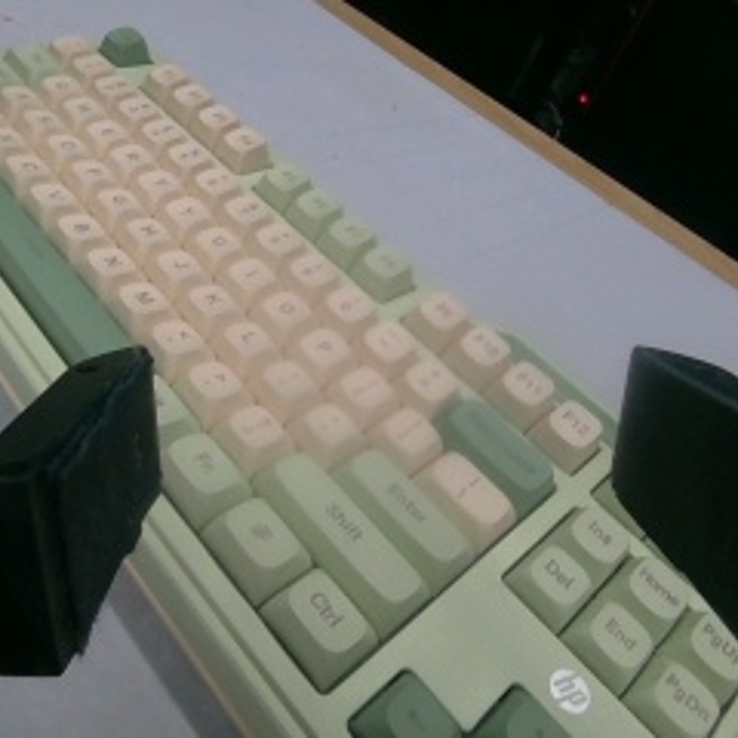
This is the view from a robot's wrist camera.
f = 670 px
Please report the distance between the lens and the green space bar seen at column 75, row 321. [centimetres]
About 18.9 cm.
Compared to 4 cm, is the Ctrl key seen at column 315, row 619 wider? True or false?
False.
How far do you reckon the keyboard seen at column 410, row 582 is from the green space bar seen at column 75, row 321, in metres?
About 0.116 m.
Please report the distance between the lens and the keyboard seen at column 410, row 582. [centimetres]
About 15.8 cm.
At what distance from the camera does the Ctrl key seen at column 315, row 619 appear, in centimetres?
About 14.7 cm.
